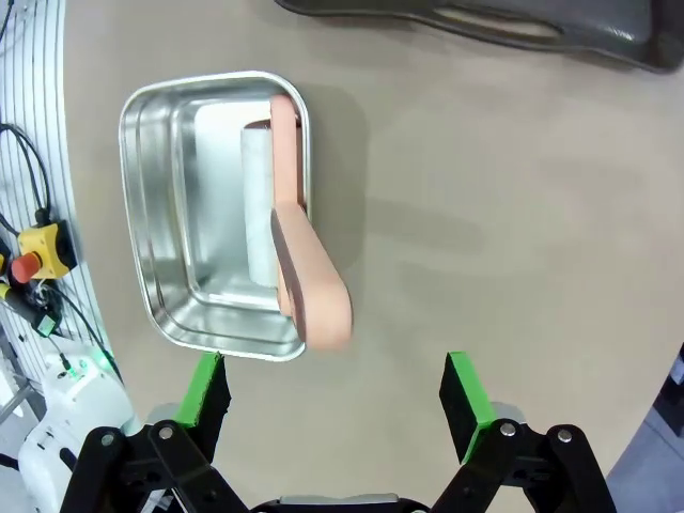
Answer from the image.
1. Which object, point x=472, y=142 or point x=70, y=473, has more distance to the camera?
Point x=70, y=473 is further.
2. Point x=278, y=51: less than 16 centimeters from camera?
nope
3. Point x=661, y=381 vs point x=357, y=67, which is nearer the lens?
Point x=357, y=67 is nearer the lens.
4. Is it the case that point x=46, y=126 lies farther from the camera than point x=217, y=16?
yep
